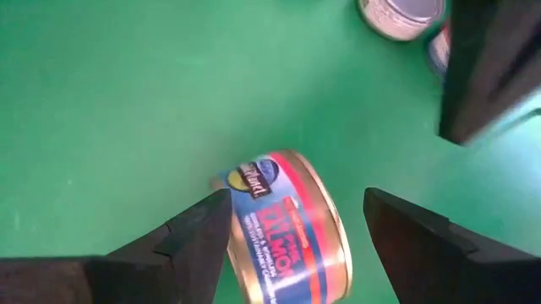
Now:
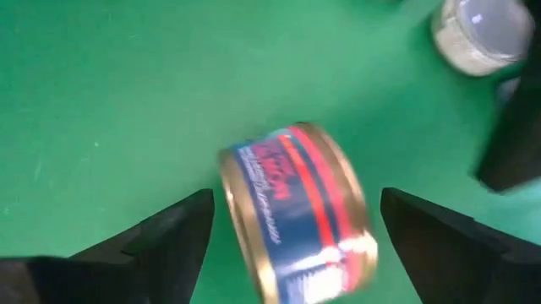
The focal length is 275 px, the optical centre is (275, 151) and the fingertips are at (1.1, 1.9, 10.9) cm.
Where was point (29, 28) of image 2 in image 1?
out of view
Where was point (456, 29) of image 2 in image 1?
[381, 1]
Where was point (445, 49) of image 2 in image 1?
[374, 21]
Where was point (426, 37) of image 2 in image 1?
[356, 13]
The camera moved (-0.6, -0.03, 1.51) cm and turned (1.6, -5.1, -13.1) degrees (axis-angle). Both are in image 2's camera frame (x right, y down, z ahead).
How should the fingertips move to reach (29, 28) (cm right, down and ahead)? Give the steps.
Match in image 1: out of view, so can't triangulate
Depth ≈ 16.3 cm
Right of the camera ≈ -14.8 cm
Down from the camera ≈ -7.4 cm
Offset = (right, down, depth) - fingertips = (-14.8, -7.4, 16.3) - (1.1, 1.9, 10.9) = (-15.9, -9.3, 5.4) cm
Between the fingers? no
